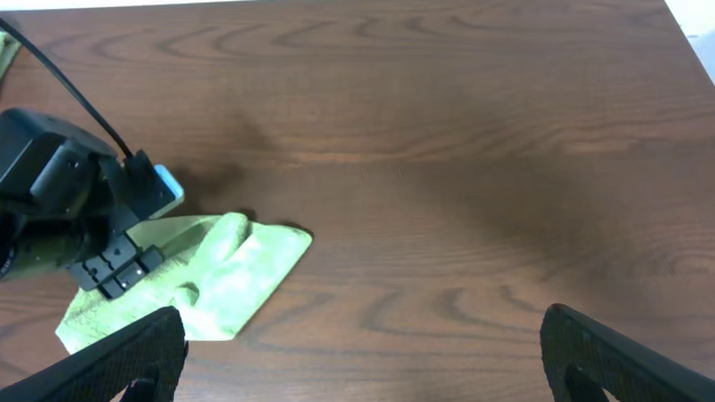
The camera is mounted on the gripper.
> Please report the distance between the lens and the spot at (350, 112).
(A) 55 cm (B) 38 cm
A
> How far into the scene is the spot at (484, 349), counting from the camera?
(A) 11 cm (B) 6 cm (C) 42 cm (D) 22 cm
C
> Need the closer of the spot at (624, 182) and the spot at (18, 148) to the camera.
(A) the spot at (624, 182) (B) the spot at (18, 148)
B
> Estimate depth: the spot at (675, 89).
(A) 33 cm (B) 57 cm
B
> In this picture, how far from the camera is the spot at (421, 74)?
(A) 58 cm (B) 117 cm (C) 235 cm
A
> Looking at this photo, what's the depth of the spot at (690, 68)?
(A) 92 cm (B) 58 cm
B
